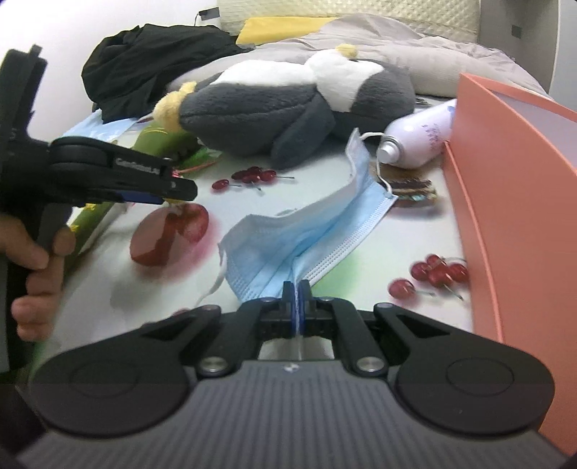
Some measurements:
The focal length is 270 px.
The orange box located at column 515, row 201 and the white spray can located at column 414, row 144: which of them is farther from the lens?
It's the white spray can.
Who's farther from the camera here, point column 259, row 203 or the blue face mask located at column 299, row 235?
Probably point column 259, row 203.
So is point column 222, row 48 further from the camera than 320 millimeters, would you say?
Yep
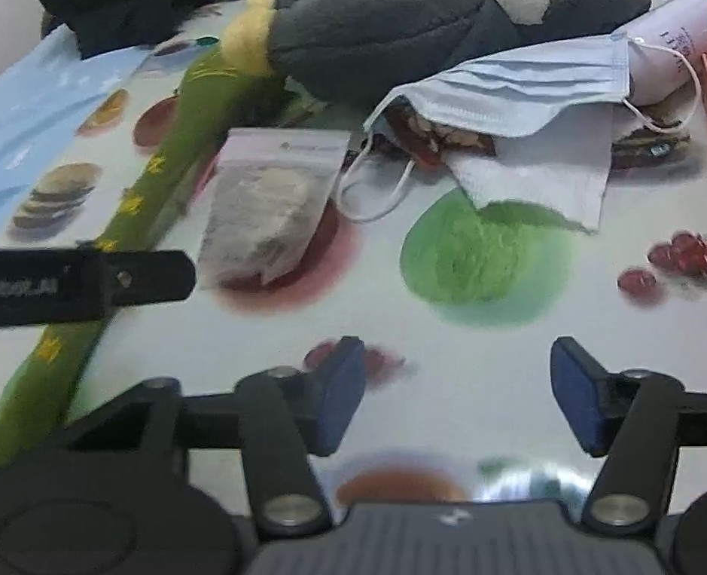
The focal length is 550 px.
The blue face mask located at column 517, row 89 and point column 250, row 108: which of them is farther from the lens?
It's point column 250, row 108.
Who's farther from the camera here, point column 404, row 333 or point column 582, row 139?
Probably point column 582, row 139.
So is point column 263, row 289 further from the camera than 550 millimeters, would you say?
Nope
